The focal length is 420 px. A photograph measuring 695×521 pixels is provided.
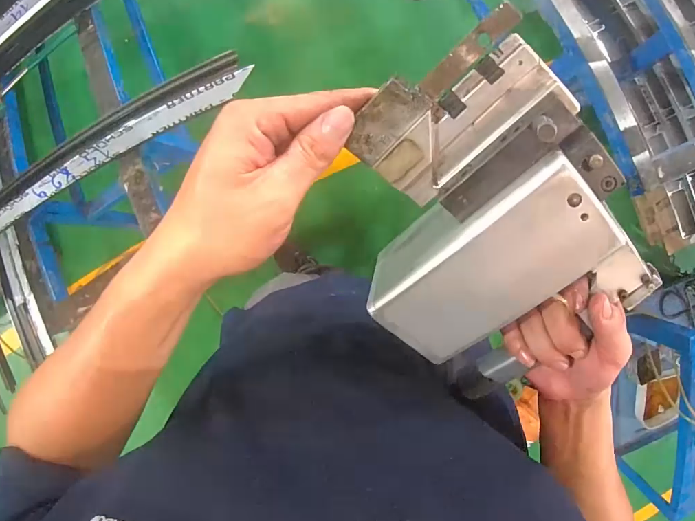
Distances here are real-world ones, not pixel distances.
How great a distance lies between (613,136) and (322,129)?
64.6 cm

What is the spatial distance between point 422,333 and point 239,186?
0.476 ft

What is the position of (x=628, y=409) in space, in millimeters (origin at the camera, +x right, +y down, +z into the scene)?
(1018, 514, 1202)

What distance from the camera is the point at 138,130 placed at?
59.2 cm

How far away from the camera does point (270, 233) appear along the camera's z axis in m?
0.210

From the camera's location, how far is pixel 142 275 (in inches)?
8.45

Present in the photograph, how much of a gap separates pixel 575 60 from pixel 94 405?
84.7 centimetres

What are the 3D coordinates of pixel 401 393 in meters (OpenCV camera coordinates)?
(0.038, 0.093, 0.284)

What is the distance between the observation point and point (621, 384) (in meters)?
1.208

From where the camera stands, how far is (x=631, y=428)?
1200 millimetres

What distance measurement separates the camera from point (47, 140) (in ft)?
3.793

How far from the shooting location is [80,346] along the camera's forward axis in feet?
0.758

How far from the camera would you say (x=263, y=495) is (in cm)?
19.4

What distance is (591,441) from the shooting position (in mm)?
298

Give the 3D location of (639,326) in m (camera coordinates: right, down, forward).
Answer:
(0.888, 0.184, 1.049)
